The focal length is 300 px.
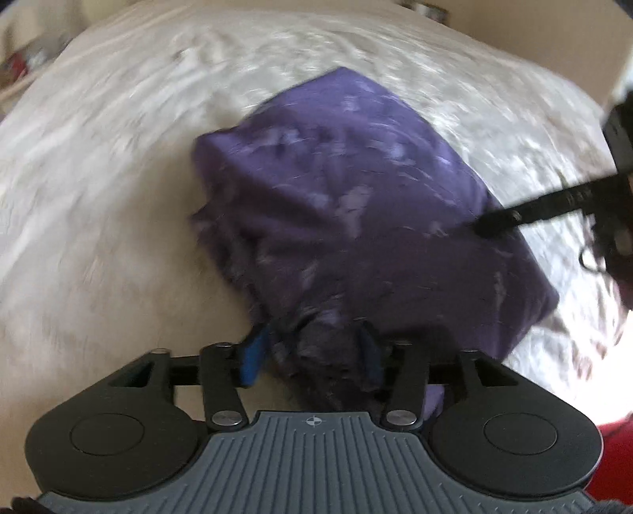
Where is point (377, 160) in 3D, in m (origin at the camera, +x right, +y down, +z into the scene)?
(0.045, -0.081, 0.210)

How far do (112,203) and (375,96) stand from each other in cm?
27.0

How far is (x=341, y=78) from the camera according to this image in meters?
0.247

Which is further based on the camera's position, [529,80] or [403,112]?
[529,80]

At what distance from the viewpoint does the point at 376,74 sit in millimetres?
435

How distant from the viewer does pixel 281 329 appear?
16.5 centimetres

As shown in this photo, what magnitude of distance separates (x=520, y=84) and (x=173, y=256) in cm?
84.0

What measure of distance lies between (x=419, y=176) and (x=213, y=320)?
183 mm

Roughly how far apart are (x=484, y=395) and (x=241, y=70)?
0.497 metres

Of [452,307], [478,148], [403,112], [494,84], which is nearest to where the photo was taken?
[452,307]

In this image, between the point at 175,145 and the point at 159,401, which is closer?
the point at 159,401

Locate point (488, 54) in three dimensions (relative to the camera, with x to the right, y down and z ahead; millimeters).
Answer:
(522, -651, 613)

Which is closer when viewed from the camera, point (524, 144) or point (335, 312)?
point (335, 312)

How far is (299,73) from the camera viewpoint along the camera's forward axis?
0.395 metres

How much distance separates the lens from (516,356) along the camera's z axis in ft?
0.607

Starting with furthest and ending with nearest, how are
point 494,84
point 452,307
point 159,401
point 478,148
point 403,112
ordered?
1. point 494,84
2. point 478,148
3. point 403,112
4. point 452,307
5. point 159,401

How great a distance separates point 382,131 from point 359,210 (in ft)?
0.298

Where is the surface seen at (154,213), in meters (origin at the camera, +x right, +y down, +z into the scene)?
(-0.142, -0.047, 0.227)

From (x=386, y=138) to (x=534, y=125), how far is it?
485mm

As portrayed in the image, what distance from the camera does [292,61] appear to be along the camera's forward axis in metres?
0.425

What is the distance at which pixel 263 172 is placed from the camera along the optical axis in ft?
0.635

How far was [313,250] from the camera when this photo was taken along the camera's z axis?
6.96 inches

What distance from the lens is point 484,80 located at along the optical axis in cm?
51.1
